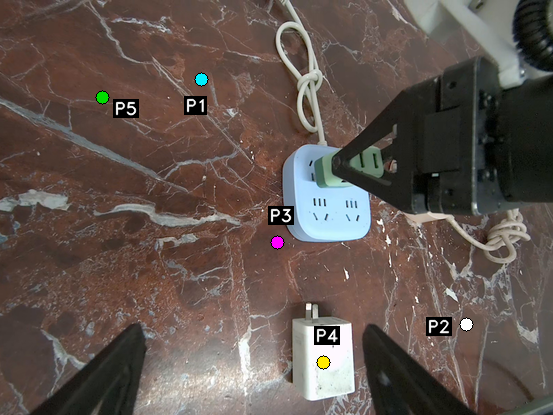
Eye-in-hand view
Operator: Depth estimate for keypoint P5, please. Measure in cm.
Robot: 20.0
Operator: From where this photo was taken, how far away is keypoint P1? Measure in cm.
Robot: 24.7
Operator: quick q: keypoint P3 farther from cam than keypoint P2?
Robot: no
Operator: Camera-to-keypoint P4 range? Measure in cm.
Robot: 21.5
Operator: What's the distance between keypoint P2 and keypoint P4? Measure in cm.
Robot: 27.4
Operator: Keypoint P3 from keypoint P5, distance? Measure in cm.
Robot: 21.4
